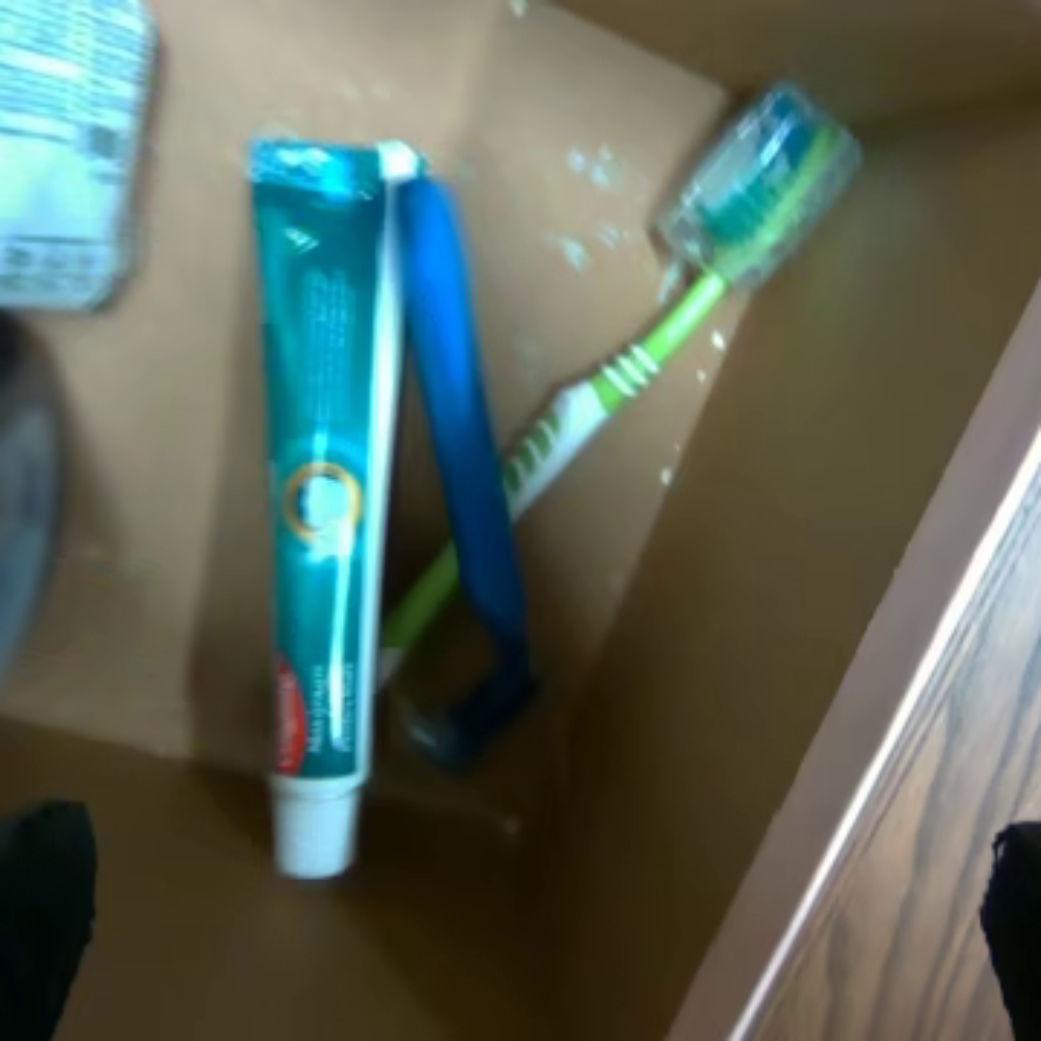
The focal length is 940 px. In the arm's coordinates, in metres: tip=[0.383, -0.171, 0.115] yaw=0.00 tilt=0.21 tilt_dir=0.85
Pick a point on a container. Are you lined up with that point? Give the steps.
Container: pixel (571, 900)
Going straight down, the gripper lands at: (456, 524)
Offset right in the image ≈ 0.020 m
Offset up in the image ≈ -0.073 m
Image right, in the arm's axes = (cos(yaw), sin(yaw)) = (cos(0.00), sin(0.00)) = (1.000, 0.000)
Image up, in the arm's axes = (-sin(yaw), cos(yaw)) = (0.000, 1.000)
Move = offset right × image right + offset up × image up = 0.020 × (1.000, 0.000) + (-0.073) × (0.000, 1.000) = (0.020, -0.073) m
New position = tip + move = (0.383, -0.171) + (0.020, -0.073) = (0.403, -0.244) m
Distance to move = √(0.020² + (-0.073)²) = 0.076 m
Lined up (within 0.02 m)? 0.076 ≥ 0.02, so no
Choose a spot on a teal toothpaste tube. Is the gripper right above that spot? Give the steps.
Teal toothpaste tube: pixel (328, 186)
Going straight down, the gripper lands at: (456, 524)
Offset right in the image ≈ -0.025 m
Offset up in the image ≈ 0.069 m
Image right, in the arm's axes = (cos(yaw), sin(yaw)) = (cos(0.00), sin(0.00)) = (1.000, 0.000)
Image up, in the arm's axes = (-sin(yaw), cos(yaw)) = (0.000, 1.000)
Move = offset right × image right + offset up × image up = -0.025 × (1.000, 0.000) + 0.069 × (0.000, 1.000) = (-0.025, 0.069) m
New position = tip + move = (0.383, -0.171) + (-0.025, 0.069) = (0.358, -0.102) m
Distance to move = √((-0.025)² + 0.069²) = 0.073 m
Lined up (within 0.02 m)? 0.073 ≥ 0.02, so no
